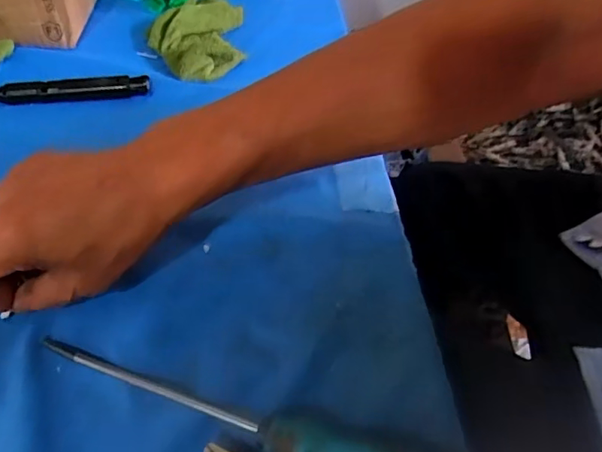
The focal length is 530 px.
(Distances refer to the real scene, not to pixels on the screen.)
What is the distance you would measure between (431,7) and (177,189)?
0.164 meters

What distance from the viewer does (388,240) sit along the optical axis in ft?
1.259

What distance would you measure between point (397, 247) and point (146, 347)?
181 millimetres

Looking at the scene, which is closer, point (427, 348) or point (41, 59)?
point (427, 348)

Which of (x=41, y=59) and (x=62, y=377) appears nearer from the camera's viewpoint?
(x=62, y=377)

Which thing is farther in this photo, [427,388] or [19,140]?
[19,140]

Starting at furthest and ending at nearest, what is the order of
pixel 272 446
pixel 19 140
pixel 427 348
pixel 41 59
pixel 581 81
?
pixel 41 59 > pixel 19 140 > pixel 427 348 > pixel 581 81 > pixel 272 446

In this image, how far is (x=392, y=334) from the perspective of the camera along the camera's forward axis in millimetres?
339

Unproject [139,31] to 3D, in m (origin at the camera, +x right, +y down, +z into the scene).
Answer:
(-0.164, -0.196, 0.520)

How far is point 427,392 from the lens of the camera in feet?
1.039

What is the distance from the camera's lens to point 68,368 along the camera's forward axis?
0.301 m

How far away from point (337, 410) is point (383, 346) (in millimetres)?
51

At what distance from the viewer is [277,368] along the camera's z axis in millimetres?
317

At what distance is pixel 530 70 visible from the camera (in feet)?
0.961

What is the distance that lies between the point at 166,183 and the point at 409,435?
0.187 metres

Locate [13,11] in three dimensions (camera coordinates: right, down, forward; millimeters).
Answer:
(-269, -200, 465)

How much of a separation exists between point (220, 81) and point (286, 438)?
0.320m

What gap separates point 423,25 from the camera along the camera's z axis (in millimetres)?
284

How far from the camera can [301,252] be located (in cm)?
37.0

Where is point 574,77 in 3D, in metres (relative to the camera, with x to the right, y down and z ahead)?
(0.141, -0.078, 0.299)

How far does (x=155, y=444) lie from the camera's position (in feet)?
0.919

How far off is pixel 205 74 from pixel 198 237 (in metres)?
0.180

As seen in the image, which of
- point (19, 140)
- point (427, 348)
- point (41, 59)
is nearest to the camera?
point (427, 348)
